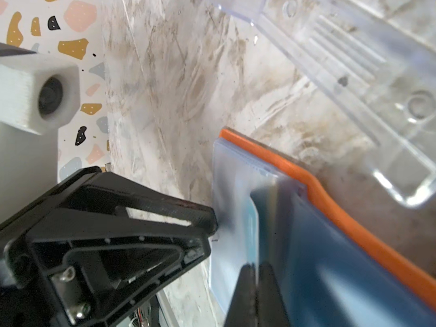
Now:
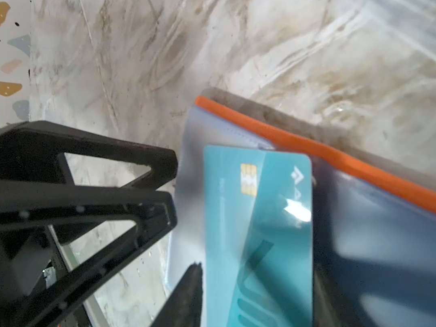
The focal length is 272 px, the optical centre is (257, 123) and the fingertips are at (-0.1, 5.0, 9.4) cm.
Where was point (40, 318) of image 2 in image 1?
[119, 307]
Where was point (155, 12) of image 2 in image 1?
[183, 55]
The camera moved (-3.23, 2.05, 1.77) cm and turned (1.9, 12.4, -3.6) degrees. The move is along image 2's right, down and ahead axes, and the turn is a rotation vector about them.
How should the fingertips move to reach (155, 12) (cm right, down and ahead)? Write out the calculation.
Same point in image 1: (183, 55)
Lens distortion: small
Corrected for the turn = (183, 55) rotated by (-1.9, -12.4, 3.6) degrees = (120, 52)
Disparity in y = 52 - 12 = 40 px
Pixels from centre = 52 - 123 = -71 px
Depth = (focal length * move down - pixels from centre * move ahead) / disparity = (272 * 2.05 - (-71) * 1.77) / 40 = (557.6 - (-125.67)) / 40 = 683.27 / 40 = 17.1 cm
Right of the camera ≈ -6.4 cm
Down from the camera ≈ -6.5 cm
From the fingertips = (right, down, depth) - fingertips = (-6.4, -6.5, 17.1) - (-0.1, 5.0, 9.4) = (-6.3, -11.5, 7.7) cm
Would closing now pinch that exact spot? no
